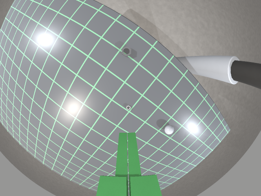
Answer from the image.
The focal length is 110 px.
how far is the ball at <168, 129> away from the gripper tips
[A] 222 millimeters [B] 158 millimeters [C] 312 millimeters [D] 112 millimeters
B
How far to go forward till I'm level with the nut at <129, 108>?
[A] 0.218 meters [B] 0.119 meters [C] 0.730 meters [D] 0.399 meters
B
